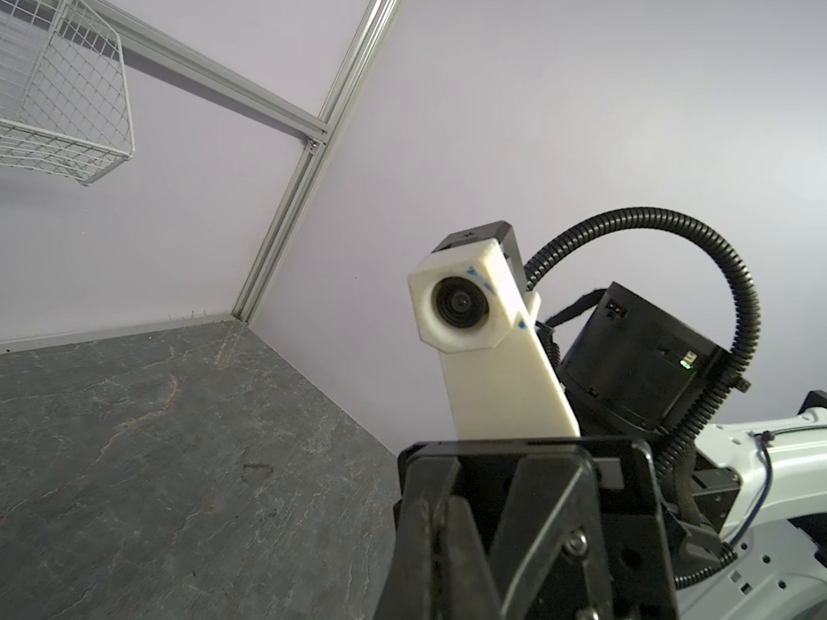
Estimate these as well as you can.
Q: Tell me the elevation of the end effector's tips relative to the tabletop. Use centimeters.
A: ~35.6cm
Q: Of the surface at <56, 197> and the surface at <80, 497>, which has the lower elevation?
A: the surface at <80, 497>
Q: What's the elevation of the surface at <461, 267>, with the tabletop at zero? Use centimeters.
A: ~40.0cm
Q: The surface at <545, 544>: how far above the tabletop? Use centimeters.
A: ~35.6cm
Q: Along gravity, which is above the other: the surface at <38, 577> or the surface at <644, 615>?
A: the surface at <644, 615>
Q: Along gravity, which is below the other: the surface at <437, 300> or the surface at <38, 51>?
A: the surface at <38, 51>
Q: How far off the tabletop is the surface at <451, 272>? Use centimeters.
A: ~39.7cm
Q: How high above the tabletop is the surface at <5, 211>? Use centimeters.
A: ~15.2cm
